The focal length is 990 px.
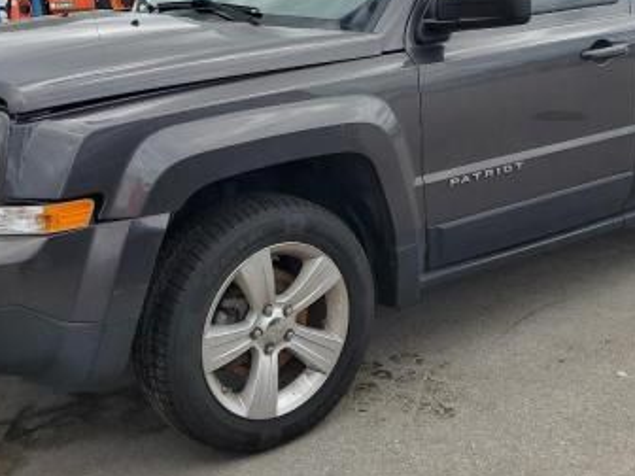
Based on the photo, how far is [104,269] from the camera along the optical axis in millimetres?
2784

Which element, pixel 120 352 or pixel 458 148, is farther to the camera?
pixel 458 148

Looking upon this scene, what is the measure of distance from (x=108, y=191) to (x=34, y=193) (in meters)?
0.20

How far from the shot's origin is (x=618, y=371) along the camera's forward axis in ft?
12.5

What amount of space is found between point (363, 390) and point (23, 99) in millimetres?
1681

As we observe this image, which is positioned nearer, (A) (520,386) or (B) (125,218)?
(B) (125,218)

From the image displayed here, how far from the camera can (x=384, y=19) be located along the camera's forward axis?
3365 mm

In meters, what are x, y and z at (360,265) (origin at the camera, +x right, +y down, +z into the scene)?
(0.14, 0.09, 3.31)

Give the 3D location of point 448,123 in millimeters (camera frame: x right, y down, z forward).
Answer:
(467, -406, 3478)

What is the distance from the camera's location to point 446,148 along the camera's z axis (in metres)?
3.49

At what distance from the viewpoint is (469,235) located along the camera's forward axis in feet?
12.0

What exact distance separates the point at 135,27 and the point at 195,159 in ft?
2.98

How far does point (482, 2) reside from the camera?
10.5 feet

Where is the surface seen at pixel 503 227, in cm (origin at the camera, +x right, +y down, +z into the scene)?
(71, -4, 378)

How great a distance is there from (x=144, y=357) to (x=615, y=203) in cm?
223

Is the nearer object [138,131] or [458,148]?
[138,131]

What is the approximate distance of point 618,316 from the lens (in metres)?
4.35

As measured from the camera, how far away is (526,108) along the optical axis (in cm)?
370

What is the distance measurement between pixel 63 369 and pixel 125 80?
84 centimetres

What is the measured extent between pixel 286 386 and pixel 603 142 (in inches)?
67.1

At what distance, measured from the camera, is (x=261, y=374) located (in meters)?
3.19
